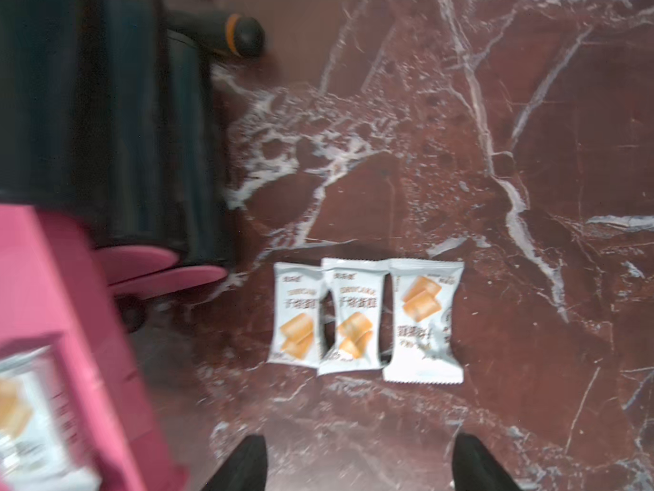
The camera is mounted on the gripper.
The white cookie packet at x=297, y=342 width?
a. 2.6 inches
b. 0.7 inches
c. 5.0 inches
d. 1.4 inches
d
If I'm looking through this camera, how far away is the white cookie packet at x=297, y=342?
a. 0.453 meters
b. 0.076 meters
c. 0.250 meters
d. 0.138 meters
c
